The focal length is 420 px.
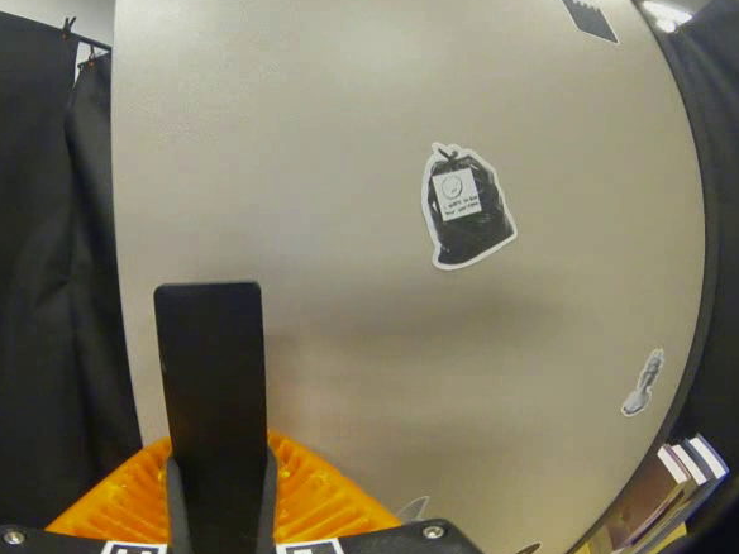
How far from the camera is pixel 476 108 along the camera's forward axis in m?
0.150

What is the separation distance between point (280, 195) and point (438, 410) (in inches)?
4.66

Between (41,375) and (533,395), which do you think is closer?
(533,395)

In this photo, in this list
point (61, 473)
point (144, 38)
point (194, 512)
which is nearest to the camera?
point (194, 512)

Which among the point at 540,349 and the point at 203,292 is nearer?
the point at 203,292

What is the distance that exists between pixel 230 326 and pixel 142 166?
3.99 inches

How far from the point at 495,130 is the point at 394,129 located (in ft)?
0.141

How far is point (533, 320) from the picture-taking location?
0.159 meters

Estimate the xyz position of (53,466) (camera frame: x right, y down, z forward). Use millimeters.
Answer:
(-662, 531, 627)

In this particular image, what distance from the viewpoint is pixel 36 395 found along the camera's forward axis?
25.00 inches

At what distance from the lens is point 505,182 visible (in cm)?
15.6

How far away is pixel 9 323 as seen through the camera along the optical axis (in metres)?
0.638

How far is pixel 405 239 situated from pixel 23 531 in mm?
157

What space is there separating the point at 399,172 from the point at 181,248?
95 mm

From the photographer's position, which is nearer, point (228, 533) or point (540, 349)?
point (228, 533)

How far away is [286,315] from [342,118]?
3.63 inches

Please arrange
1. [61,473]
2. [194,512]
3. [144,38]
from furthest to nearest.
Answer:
1. [61,473]
2. [144,38]
3. [194,512]

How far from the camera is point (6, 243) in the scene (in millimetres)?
657

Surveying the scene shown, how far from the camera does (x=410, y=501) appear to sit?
16.5 cm

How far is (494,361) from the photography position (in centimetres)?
16.0

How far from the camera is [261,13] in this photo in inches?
5.74

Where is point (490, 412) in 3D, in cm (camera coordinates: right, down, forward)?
(5.6, 6.4, 16.1)

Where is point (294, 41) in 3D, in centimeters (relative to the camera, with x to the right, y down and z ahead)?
(-2.4, -11.5, 14.7)
